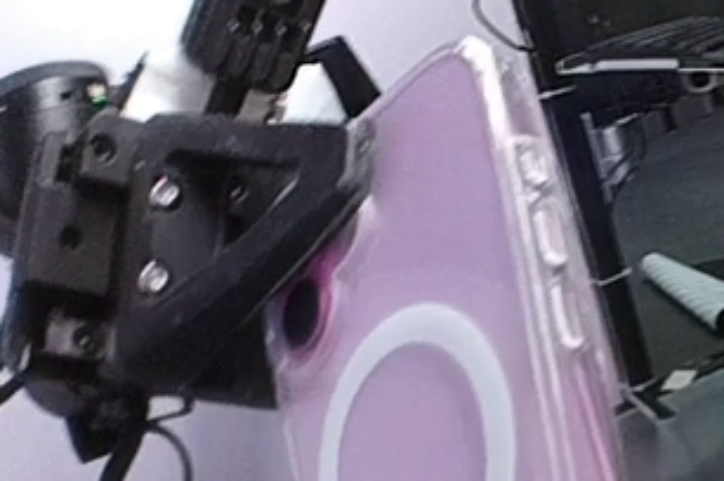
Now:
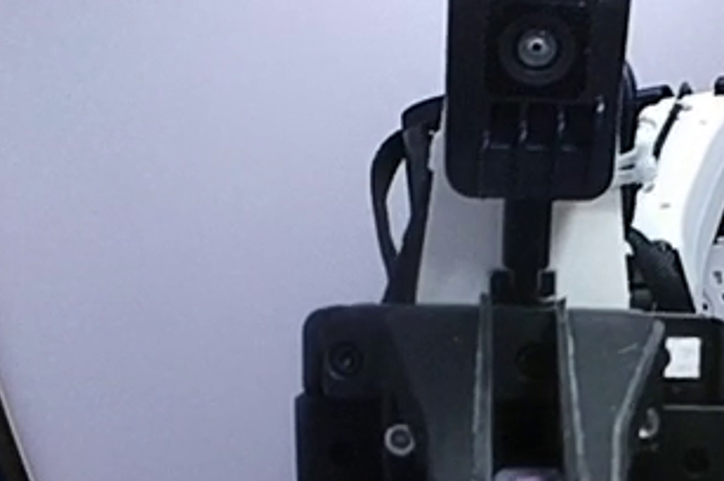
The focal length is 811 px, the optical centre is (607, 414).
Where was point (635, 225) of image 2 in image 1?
hidden
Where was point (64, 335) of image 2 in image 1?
out of view
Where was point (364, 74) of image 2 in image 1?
hidden
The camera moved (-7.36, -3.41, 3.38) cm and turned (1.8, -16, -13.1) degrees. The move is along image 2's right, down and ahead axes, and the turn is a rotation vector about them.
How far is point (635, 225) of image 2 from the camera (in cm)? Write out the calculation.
Same point in image 1: hidden, so can't triangulate
Depth by eye ~ 37.6 cm
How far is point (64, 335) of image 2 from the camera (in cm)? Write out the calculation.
Same point in image 1: out of view, so can't triangulate
Depth by eye ~ 72.2 cm
